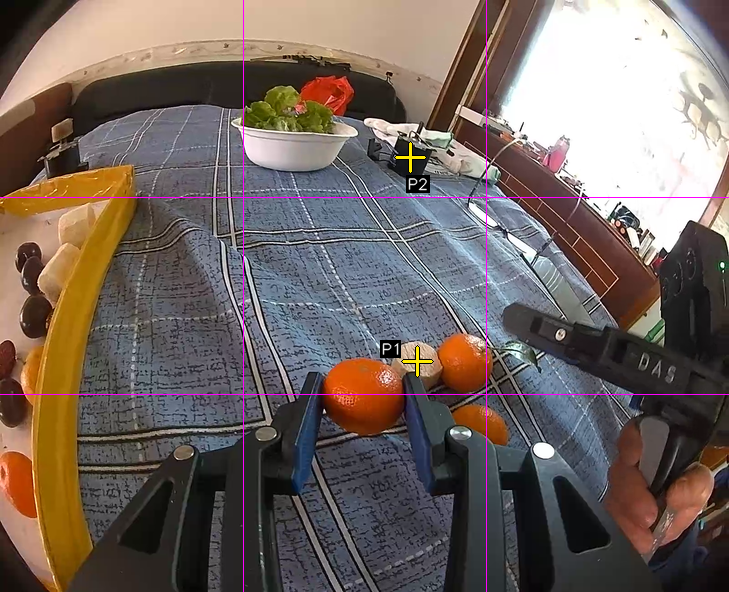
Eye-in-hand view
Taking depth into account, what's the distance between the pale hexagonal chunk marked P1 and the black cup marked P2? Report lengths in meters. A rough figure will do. 0.33
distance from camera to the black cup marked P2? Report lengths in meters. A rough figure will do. 0.37
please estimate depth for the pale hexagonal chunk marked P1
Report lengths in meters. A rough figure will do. 0.15
